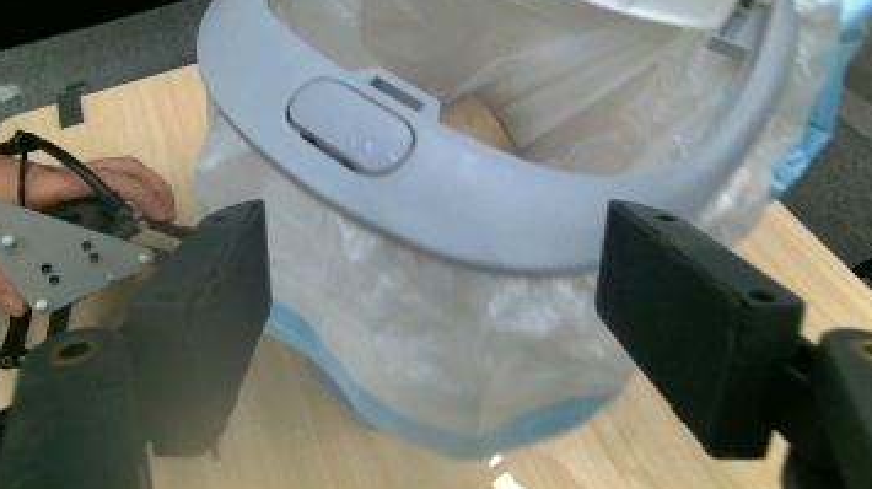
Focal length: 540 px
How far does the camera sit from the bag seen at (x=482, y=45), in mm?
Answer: approx. 327 mm
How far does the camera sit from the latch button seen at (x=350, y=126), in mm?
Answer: approx. 156 mm
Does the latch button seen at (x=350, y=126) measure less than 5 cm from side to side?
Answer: yes
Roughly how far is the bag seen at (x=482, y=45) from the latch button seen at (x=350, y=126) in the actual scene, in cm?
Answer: approx. 19.9 cm
